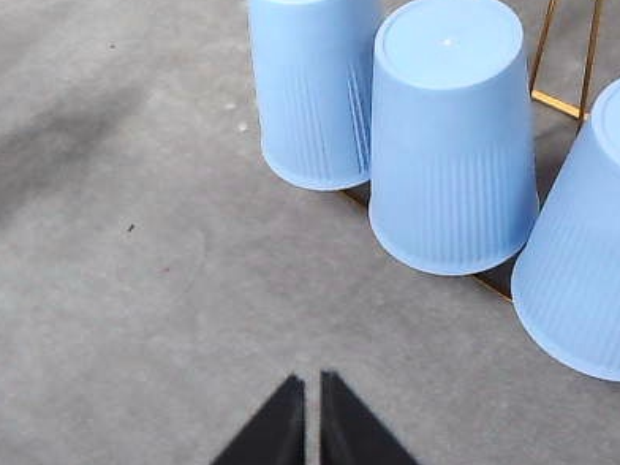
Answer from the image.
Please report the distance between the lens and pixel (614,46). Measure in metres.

0.452 metres, roughly.

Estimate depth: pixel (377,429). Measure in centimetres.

Approximately 10.1 centimetres.

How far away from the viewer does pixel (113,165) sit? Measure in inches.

Maybe 18.7 inches.

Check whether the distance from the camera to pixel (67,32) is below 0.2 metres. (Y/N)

N

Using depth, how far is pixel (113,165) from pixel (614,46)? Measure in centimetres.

I'd say 33.2 centimetres.

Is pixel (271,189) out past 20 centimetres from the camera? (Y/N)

Y

